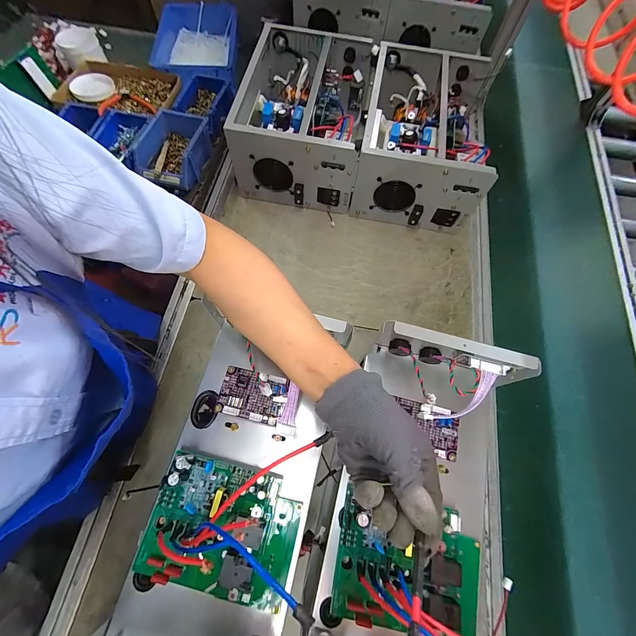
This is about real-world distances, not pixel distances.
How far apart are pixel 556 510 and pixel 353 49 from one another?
1066mm

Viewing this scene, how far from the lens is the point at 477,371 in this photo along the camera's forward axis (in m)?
0.350

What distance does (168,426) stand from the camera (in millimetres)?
551

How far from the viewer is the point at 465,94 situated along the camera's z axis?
29.60 inches

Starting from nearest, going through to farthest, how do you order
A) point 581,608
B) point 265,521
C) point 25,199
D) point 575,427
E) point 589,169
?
1. point 25,199
2. point 265,521
3. point 581,608
4. point 575,427
5. point 589,169

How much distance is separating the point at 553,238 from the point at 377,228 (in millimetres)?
500

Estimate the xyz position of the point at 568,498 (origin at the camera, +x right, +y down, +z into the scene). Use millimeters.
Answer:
(461, 332, 556)

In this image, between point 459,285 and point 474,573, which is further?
point 459,285

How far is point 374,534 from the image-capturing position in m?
0.340

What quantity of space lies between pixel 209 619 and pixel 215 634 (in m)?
0.020

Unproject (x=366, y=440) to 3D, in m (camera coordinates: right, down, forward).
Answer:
(0.040, 0.101, 0.249)

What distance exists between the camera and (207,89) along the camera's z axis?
0.788 meters

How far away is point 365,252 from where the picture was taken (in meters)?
0.710

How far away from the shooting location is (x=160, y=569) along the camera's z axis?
315mm

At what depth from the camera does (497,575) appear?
1.605 feet

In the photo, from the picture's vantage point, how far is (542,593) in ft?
1.582

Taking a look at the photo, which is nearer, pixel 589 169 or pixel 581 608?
pixel 581 608

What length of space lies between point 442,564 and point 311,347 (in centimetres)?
27.4

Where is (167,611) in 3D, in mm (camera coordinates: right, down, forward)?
(-181, 351, 362)

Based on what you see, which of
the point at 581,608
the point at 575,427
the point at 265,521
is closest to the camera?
the point at 265,521

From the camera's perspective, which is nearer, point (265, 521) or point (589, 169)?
point (265, 521)

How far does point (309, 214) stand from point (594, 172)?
818 millimetres

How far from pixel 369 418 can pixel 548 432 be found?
556 millimetres
